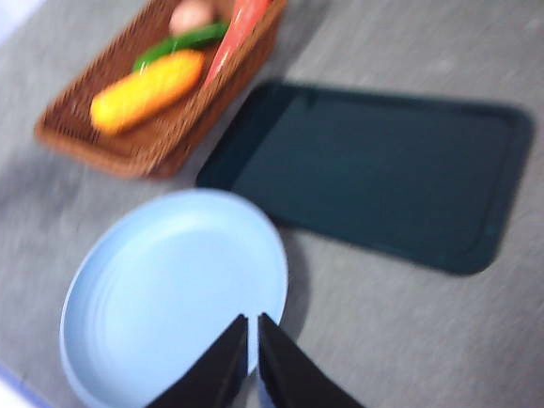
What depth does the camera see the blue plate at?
It's about 0.369 meters away.
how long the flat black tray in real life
Maybe 0.267 meters.
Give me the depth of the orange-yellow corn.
Maybe 0.450 meters.
